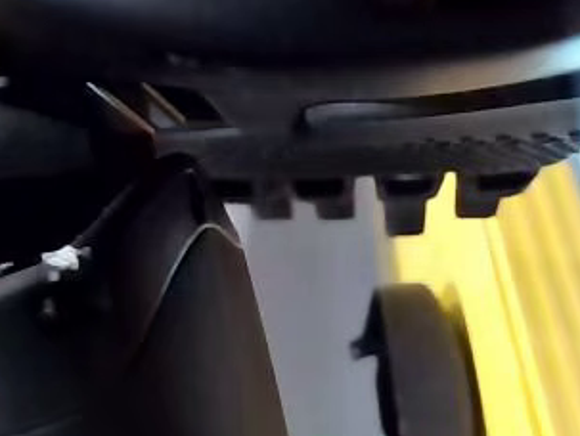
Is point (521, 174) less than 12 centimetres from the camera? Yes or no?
yes
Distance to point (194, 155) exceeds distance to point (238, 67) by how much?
About 2.1 centimetres.
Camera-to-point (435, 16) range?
Depth: 5.4 centimetres.
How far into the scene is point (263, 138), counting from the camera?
I'd estimate 7.5 centimetres.
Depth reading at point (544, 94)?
Looks like 6.5 centimetres.
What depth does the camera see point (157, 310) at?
The camera is 6.8 centimetres from point (157, 310).
